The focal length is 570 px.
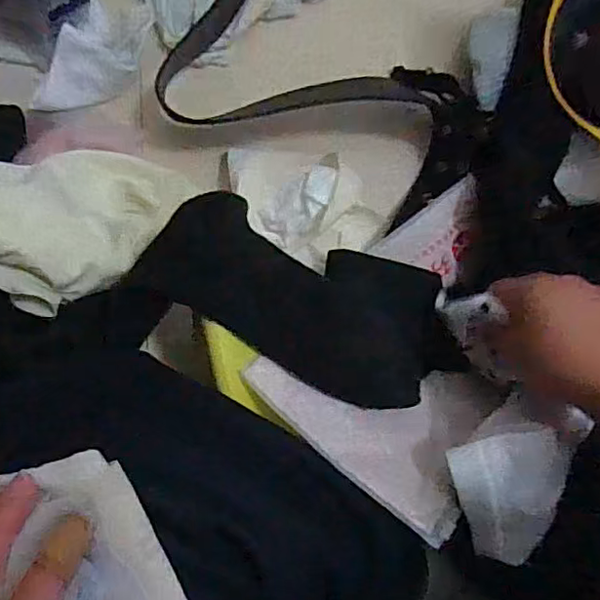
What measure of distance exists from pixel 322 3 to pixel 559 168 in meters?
0.229

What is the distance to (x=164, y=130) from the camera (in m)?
0.474

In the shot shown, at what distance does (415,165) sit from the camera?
0.495 metres

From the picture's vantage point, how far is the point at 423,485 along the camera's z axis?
37.0 centimetres

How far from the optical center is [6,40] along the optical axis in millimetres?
454

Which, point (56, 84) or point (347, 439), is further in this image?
point (56, 84)

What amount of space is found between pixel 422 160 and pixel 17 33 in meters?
0.340

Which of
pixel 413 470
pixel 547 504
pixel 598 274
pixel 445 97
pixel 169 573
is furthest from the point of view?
pixel 445 97

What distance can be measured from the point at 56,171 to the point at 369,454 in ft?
0.963

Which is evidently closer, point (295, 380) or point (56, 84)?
point (295, 380)

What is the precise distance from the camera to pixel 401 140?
496 millimetres

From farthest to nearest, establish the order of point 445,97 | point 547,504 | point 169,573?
point 445,97, point 547,504, point 169,573

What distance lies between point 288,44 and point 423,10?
4.33 inches

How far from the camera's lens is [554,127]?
423 millimetres

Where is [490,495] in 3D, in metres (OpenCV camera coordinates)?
(0.114, 0.120, 0.350)

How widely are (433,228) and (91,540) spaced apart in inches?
13.14

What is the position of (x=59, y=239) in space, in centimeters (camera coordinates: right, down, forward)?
(-16.2, -4.0, 37.3)

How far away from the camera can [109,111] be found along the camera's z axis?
463 millimetres

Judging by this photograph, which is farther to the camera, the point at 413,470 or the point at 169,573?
the point at 413,470

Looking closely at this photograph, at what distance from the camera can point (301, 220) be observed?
0.441m

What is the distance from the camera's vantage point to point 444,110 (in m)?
0.484

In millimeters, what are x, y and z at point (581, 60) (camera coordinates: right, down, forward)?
(183, -155, 418)

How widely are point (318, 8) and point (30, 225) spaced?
29.3 cm
